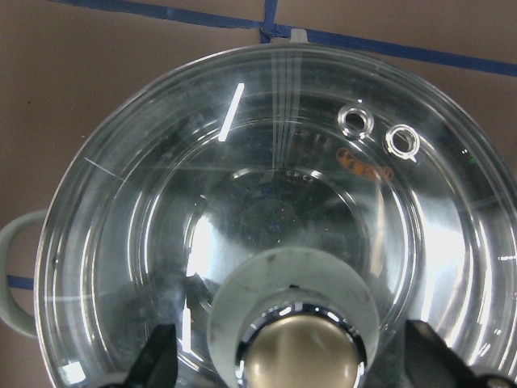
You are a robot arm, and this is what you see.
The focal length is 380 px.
Query: Determine the displacement, expressed in the gripper frame, that brings the fingertips to the lid. In m, please. Leave out the unit. Use signs: + is right and down and forward.
Result: -0.015, -0.077, 0.108
